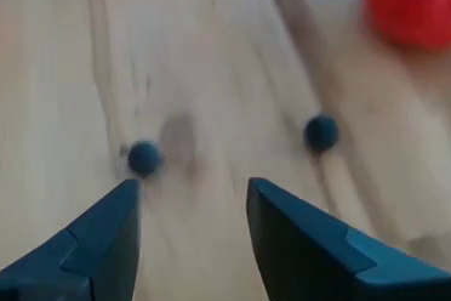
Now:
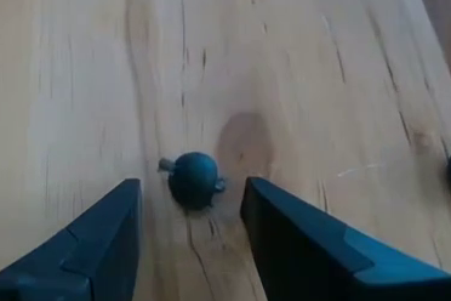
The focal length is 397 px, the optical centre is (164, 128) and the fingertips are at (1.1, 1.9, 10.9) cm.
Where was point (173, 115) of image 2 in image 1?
[130, 123]
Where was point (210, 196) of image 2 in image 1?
[156, 168]
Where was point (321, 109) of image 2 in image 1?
[226, 107]
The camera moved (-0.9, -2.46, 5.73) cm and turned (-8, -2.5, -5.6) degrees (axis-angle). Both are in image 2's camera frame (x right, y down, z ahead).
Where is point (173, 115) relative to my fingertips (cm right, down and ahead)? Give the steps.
In image 1: (130, 123)
Lens distortion: small
Corrected for the turn = (130, 123) rotated by (8, 2.5, 5.6) degrees = (150, 65)
Disparity in y = 65 − 115 = -50 px
Pixels from centre = 65 − 128 = -63 px
Depth = (focal length × move down − pixels from centre × move ahead) / disparity = (397 × (-2.46) − (-63) × 5.73) / (-50) = (-976.62 − (-360.99)) / (-50) = -615.63 / (-50) = 12.3 cm
Right of the camera = (x − centre x) × depth / focal length = (173 − 164) × 12.3 / 397 = 0.3 cm
Down from the camera = (y − centre y) × depth / focal length = (115 − 128) × 12.3 / 397 = -0.4 cm
Offset = (right, down, depth) − fingertips = (0.3, -0.4, 12.3) − (1.1, 1.9, 10.9) = (-0.8, -2.3, 1.4) cm
If I closed now, would that point be between the fingertips? no
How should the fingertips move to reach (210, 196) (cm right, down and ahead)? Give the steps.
In image 1: (156, 168)
Lens distortion: small
Corrected for the turn = (156, 168) rotated by (8, 2.5, 5.6) degrees = (172, 112)
Disparity in y = 112 − 196 = -84 px
Pixels from centre = 112 − 128 = -16 px
Depth = (focal length × move down − pixels from centre × move ahead) / disparity = (397 × (-2.46) − (-16) × 5.73) / (-84) = (-976.62 − (-91.68)) / (-84) = -884.94 / (-84) = 10.5 cm
Right of the camera = (x − centre x) × depth / focal length = (210 − 164) × 10.5 / 397 = 1.2 cm
Down from the camera = (y − centre y) × depth / focal length = (196 − 128) × 10.5 / 397 = 1.8 cm
Offset = (right, down, depth) − fingertips = (1.2, 1.8, 10.5) − (1.1, 1.9, 10.9) = (0.1, -0.1, -0.4) cm
If I closed now, would that point be between the fingertips? yes
